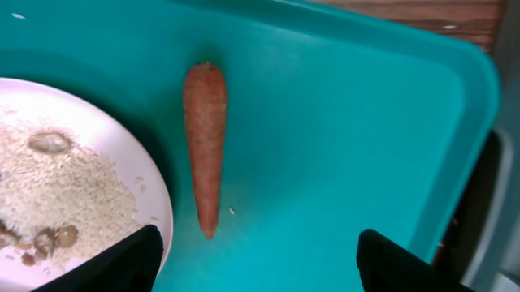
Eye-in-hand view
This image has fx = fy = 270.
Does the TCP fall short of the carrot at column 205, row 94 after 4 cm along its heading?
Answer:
Yes
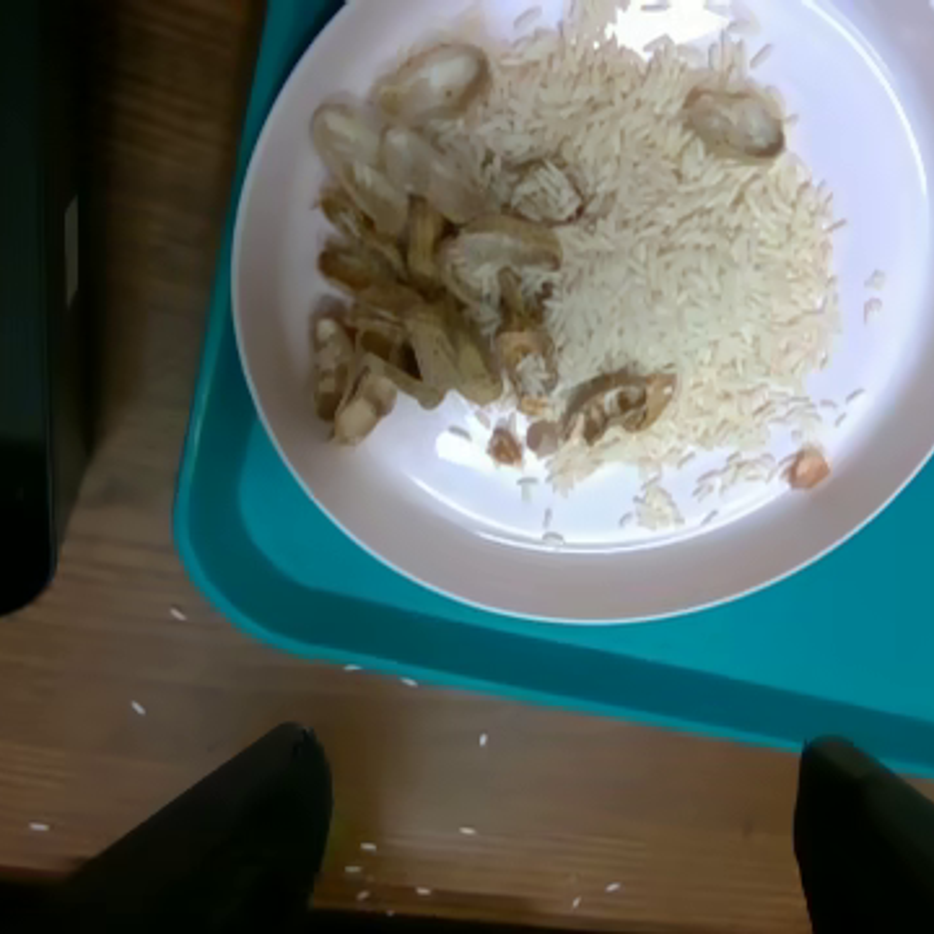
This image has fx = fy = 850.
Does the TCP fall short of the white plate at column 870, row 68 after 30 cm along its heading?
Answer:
No
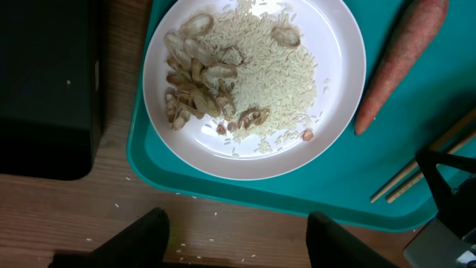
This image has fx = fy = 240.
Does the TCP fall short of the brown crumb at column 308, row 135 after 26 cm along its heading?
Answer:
No
